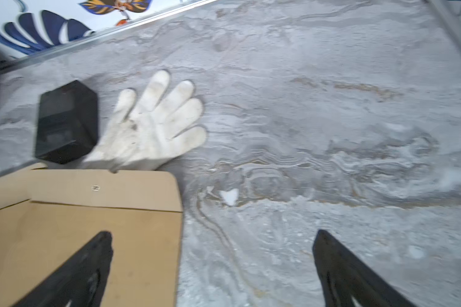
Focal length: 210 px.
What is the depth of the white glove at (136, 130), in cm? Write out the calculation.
True size ≈ 19.2 cm
Edges: (85, 158), (197, 98)
Apparent size = √((197 - 85)² + (158 - 98)²) = 127 px
Distance from the camera = focal length × true size / apparent size = 210 × 19.2 / 127 = 31.7 cm
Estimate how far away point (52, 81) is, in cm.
40.7
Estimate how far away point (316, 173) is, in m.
0.234
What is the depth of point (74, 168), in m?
0.317
